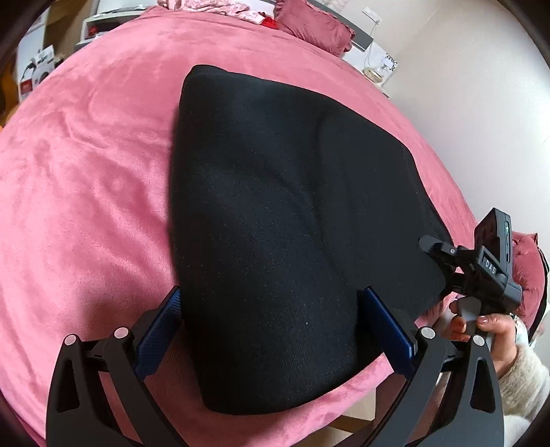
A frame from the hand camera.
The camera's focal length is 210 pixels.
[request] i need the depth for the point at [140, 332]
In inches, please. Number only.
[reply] 2.5
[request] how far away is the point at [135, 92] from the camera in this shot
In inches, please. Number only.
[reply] 6.2
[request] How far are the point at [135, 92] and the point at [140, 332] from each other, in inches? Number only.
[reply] 9.3
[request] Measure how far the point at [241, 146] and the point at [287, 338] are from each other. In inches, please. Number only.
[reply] 4.6
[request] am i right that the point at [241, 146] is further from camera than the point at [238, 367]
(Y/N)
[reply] Y
